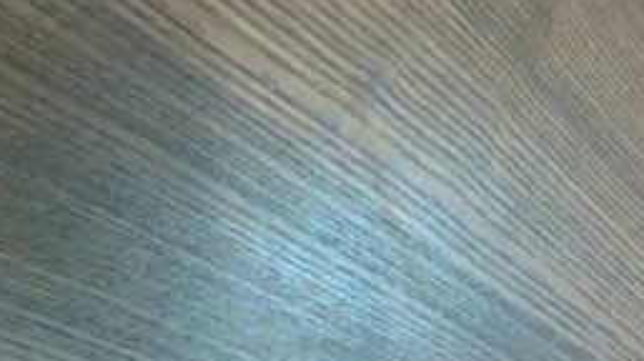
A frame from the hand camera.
From where the picture was taken, the spot at (146, 13) is about 15.4 centimeters away.
The image puts the spot at (324, 56) at a depth of 18.2 centimeters.
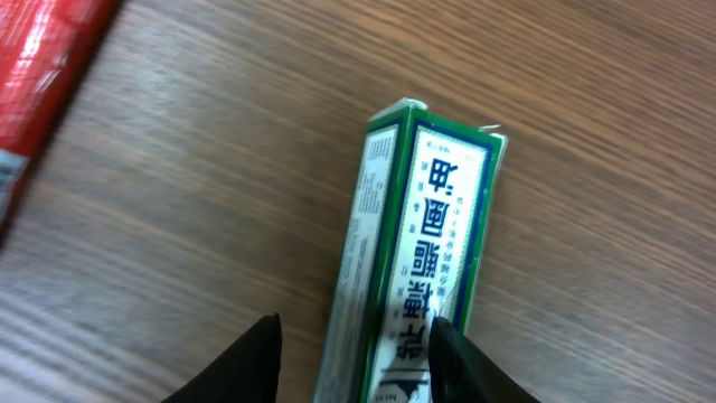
From where the picture was taken, the spot at (158, 357) is about 11.4 centimeters away.
The image puts the spot at (49, 359) at a depth of 11.1 centimeters.
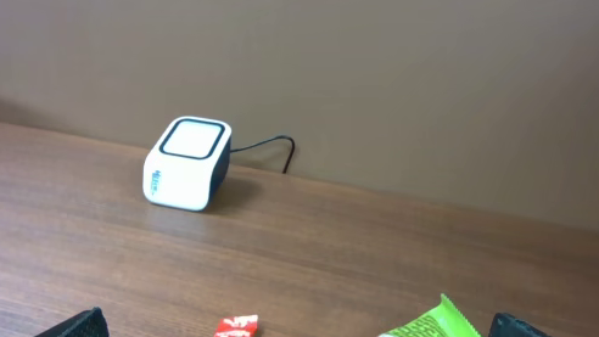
From where the picture was taken, the spot at (90, 23) is about 62.2 centimeters away.
The image puts the spot at (14, 326) at a depth of 30.6 centimeters.
